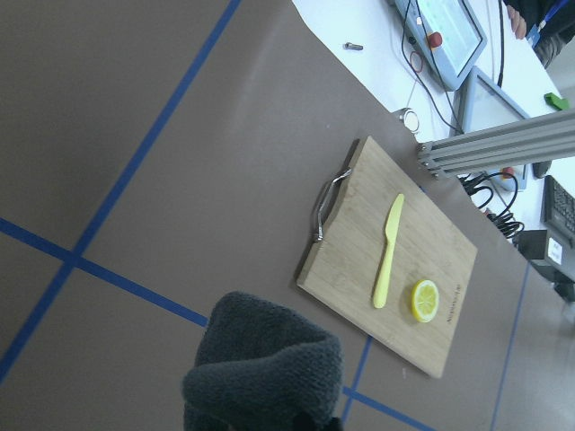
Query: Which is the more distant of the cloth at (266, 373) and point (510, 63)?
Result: Point (510, 63).
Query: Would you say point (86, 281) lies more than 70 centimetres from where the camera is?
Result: No.
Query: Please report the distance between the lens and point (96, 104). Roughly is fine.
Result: 40 centimetres.
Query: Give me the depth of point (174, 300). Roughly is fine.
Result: 43 centimetres.
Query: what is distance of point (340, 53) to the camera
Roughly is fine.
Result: 75 centimetres.
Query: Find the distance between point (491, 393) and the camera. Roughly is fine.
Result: 79 centimetres.
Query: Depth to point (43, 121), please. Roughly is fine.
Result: 37 centimetres.
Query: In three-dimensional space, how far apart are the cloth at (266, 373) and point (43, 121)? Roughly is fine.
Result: 34 centimetres.
